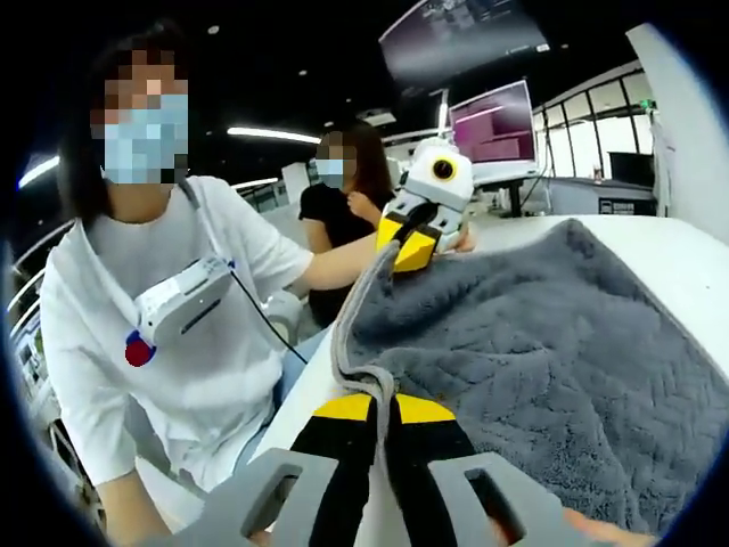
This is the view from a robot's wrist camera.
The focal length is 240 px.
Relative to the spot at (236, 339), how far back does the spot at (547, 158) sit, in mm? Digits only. 3644
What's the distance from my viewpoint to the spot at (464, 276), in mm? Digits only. 213
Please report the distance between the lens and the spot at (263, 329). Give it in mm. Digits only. 401
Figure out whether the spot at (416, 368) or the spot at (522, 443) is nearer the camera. spot at (522, 443)
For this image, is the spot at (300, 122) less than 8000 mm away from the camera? yes
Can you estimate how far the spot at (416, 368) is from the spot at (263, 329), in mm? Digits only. 342
